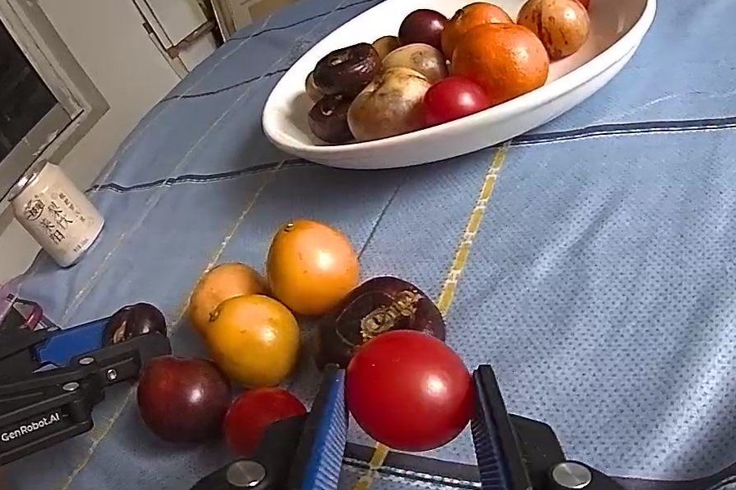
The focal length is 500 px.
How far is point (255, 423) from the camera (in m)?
0.152
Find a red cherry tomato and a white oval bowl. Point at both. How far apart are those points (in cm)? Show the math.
Red cherry tomato: pixel (455, 95), depth ≈ 21.7 cm
White oval bowl: pixel (622, 0), depth ≈ 26.1 cm
Offset in the image plane ≈ 13.9 cm
Depth offset = 26.1 − 21.7 = 4.4 cm
Total distance = √(offset in the image plane² + depth offset²) = √(13.9² + 4.4²) = 14.6 cm
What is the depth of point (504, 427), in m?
0.094
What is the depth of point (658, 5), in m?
0.287
